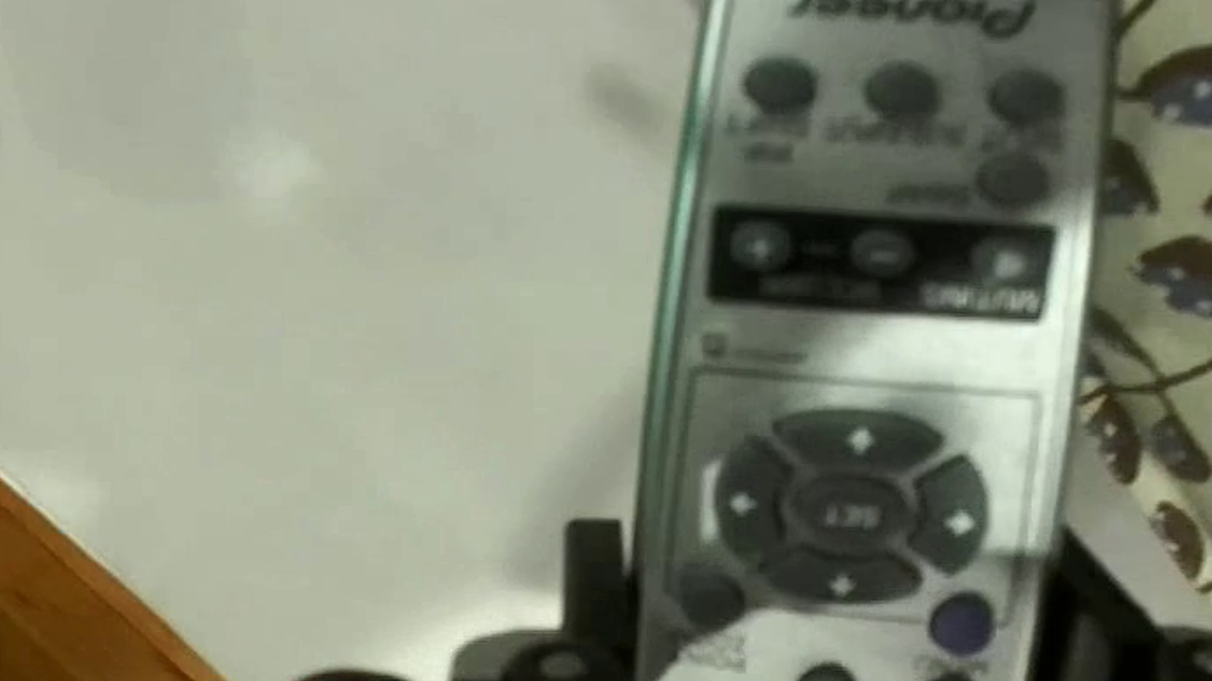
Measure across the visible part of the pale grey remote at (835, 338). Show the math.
Real span ≈ 4.6 cm
Opposite edges: (659, 319), (1078, 366)
Span in the image = √((1078 - 659)² + (366 - 319)²) = 422 px
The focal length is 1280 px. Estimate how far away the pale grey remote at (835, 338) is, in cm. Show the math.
Distance = focal length × real span / span in the image = 1280 × 4.6 / 422 = 14.0 cm
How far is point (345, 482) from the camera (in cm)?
33.8
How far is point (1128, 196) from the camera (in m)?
0.185
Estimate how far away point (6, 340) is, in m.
0.340
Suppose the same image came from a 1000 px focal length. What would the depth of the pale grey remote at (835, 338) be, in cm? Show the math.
Distance = focal length × real span / span in the image = 1000 × 4.6 / 422 = 10.9 cm
